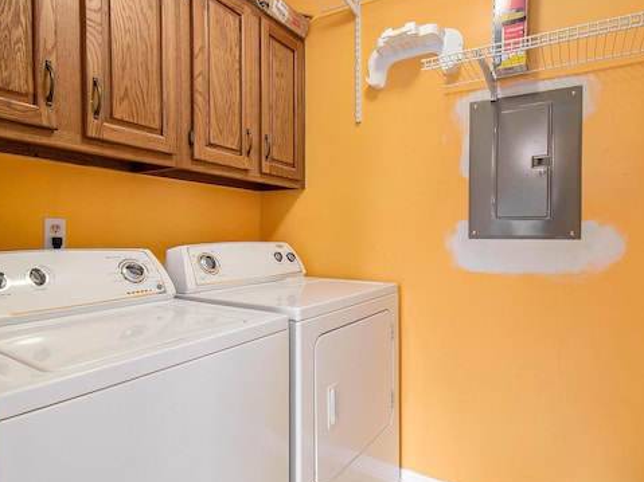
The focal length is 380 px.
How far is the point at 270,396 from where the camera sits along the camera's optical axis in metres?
1.08

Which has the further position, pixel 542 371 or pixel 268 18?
pixel 268 18

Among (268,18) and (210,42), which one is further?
(268,18)

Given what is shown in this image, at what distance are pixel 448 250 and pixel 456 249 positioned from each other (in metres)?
0.04

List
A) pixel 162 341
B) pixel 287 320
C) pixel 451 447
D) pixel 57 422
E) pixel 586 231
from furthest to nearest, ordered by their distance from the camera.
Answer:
pixel 451 447, pixel 586 231, pixel 287 320, pixel 162 341, pixel 57 422

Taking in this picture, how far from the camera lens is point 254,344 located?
1037mm

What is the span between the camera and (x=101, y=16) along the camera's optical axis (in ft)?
3.98

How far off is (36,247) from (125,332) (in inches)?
27.1

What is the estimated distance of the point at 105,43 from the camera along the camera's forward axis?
4.01 ft

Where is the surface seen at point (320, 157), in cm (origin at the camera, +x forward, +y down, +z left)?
(209, -45, 1)

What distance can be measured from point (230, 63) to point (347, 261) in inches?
42.4

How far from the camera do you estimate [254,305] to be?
1.27 meters

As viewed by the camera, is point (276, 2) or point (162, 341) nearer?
point (162, 341)

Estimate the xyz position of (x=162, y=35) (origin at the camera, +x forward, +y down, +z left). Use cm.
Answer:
(137, -72, 56)

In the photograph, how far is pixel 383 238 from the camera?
75.7 inches

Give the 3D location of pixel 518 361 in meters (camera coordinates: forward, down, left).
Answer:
(1.61, 0.52, -0.84)

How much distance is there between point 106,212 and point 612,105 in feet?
6.65

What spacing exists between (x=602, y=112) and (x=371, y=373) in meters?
1.37

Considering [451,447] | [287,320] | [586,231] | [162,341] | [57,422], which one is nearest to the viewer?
[57,422]

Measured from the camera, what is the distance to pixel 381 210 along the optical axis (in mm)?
1931

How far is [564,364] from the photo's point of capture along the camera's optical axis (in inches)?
59.9

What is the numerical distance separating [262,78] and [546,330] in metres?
1.68

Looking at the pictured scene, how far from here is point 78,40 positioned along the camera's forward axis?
3.83ft
